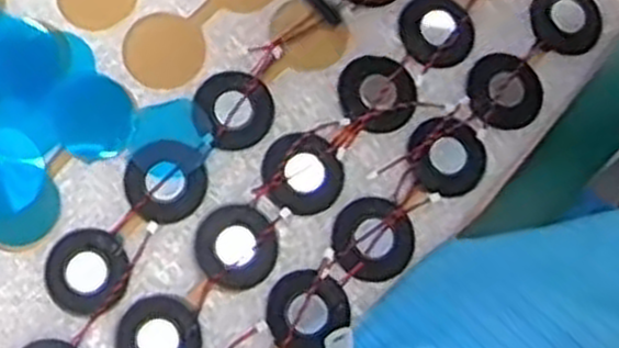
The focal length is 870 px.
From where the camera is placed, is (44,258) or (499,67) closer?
(44,258)

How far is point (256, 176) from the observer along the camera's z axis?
362 mm

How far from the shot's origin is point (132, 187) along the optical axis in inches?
13.99

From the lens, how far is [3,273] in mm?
347

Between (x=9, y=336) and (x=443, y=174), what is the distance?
0.19m

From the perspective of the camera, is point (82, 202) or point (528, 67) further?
point (528, 67)

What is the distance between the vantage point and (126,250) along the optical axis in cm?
35.2

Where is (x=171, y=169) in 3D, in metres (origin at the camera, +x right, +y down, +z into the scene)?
(-0.057, -0.002, 0.357)

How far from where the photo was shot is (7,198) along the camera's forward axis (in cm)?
35.0

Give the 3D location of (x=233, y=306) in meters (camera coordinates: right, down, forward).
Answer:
(-0.031, 0.054, 0.354)

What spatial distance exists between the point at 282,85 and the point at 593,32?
146 millimetres

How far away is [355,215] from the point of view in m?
0.36

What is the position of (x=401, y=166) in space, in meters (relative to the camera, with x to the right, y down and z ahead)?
(0.038, -0.003, 0.372)

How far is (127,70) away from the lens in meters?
0.36

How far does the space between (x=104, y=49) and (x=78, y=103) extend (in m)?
0.03

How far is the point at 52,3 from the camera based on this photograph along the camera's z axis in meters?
0.37

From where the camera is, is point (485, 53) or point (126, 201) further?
point (485, 53)

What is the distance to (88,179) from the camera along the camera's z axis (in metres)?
0.36

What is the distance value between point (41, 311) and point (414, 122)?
0.567 ft

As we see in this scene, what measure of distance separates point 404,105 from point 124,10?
0.417 feet
